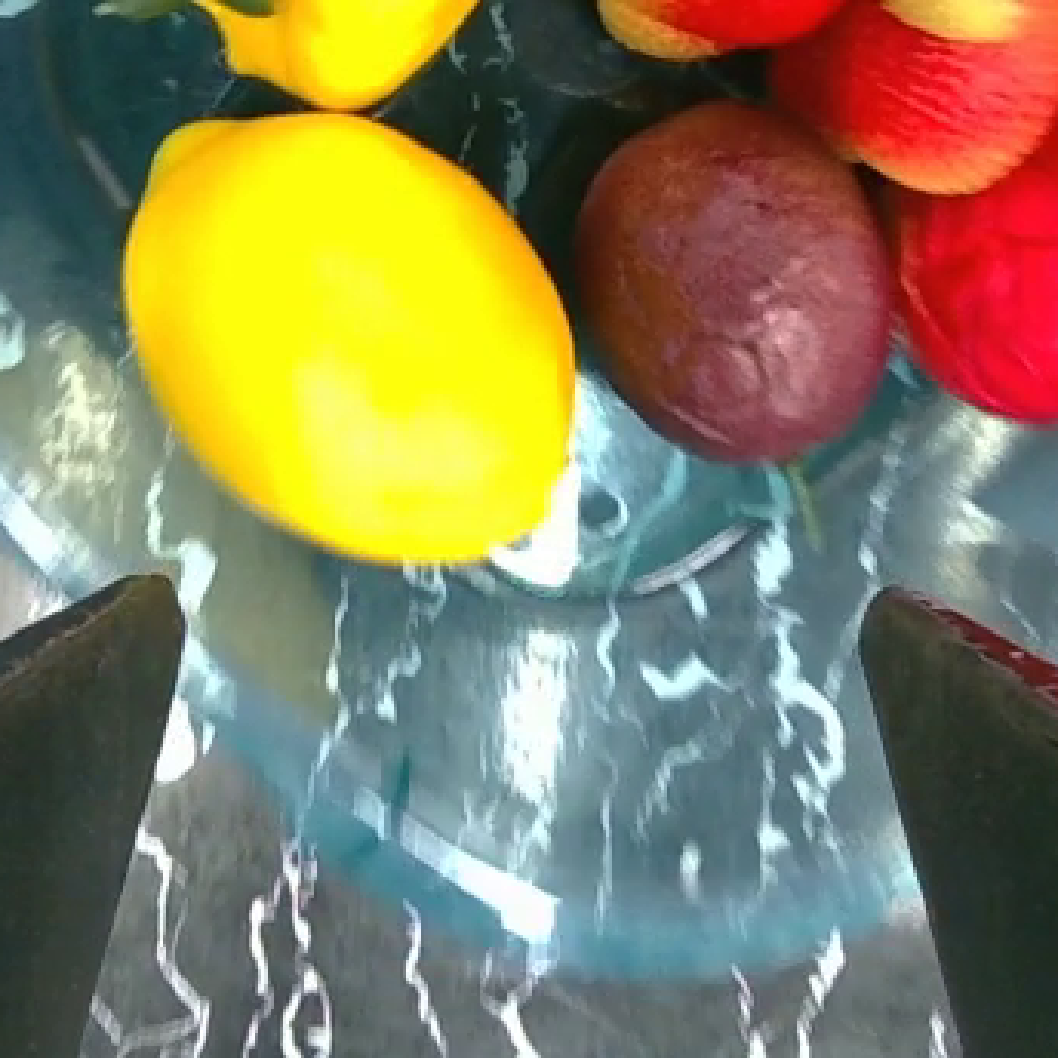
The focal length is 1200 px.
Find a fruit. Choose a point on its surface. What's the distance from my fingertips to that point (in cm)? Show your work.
Where the fingertips would meet: at (521, 622), depth ~ 14.9 cm
Fruit: at (342, 315), depth ~ 17.8 cm
Ahead = object depth - fingertip depth = 17.8 - 14.9 = 2.9 cm
Right of the fingertips ~ -2.7 cm
Down from the fingertips ~ -4.2 cm
Straight-line distance = sqrt(ahead**2 + right**2 + down**2) = sqrt(2.9**2 + (-2.7)**2 + (-4.2)**2) = 5.8 cm
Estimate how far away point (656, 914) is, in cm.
28.7
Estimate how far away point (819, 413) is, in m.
0.206
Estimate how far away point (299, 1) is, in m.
0.179
